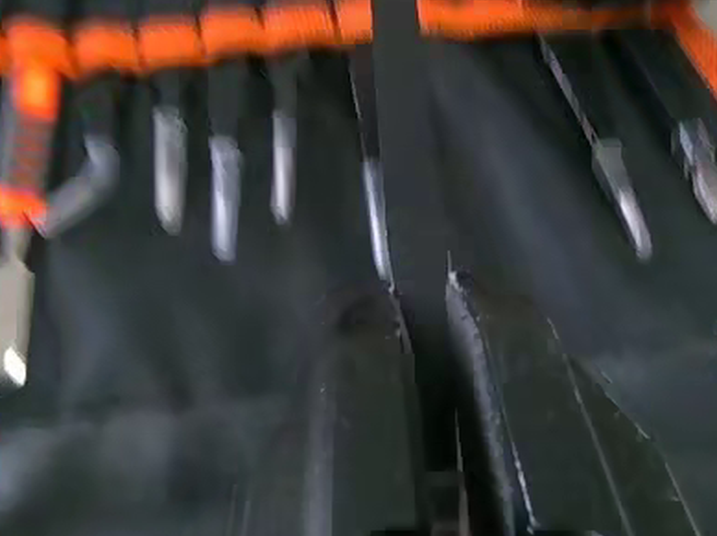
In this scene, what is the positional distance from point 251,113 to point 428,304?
91 millimetres

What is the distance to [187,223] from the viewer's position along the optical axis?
155mm

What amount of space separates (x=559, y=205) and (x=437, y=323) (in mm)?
75

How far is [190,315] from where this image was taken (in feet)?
0.465

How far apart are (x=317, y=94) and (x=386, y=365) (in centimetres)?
11.3

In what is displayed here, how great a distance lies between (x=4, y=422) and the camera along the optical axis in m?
0.128

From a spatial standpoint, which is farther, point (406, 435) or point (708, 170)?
point (708, 170)

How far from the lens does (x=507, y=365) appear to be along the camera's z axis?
71 millimetres

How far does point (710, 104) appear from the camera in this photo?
0.170 meters

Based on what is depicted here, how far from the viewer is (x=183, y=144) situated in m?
0.163

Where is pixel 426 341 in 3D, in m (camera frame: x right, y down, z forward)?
(0.008, 0.009, 0.090)

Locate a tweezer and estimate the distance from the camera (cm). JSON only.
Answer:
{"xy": [400, 126], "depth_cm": 11.0}

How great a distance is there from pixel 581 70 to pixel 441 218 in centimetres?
9.5

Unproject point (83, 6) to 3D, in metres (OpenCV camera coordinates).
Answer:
(-0.069, -0.066, 0.179)

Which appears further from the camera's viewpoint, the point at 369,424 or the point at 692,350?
the point at 692,350

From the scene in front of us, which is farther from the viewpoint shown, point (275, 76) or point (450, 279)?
point (275, 76)

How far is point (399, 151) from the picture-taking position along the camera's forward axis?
4.25 inches

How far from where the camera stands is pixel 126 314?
14.0cm
